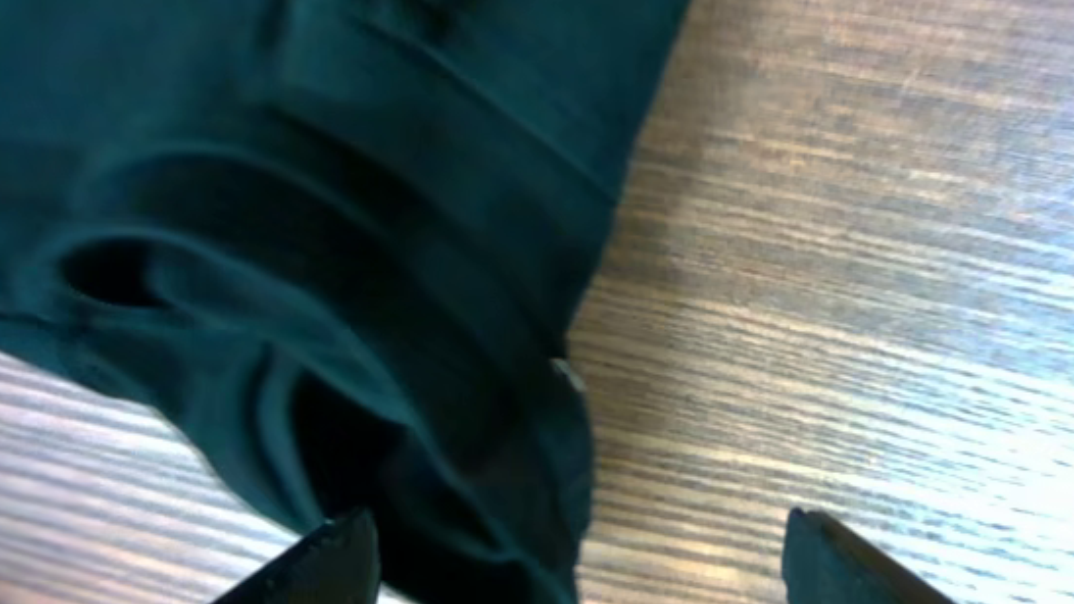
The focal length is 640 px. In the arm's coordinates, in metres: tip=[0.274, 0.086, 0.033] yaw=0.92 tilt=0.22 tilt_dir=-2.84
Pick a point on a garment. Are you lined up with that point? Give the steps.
Garment: at (302, 138)
Spot straight below the gripper: (635, 401)
Gap right in the image ≈ -0.062 m
Gap up in the image ≈ 0.056 m
Image right, in the arm's axes = (cos(yaw), sin(yaw)) = (cos(0.92), sin(0.92)) = (0.606, 0.796)
Image up, in the arm's axes = (-sin(yaw), cos(yaw)) = (-0.796, 0.606)
Move = gap right × image right + gap up × image up = -0.062 × (0.606, 0.796) + 0.056 × (-0.796, 0.606) = (-0.082, -0.015) m
New position = tip + move = (0.274, 0.086) + (-0.082, -0.015) = (0.192, 0.071) m
Distance to move = √((-0.082)² + (-0.015)²) = 0.083 m
Lined up (within 0.02 m)? 0.083 ≥ 0.02, so no
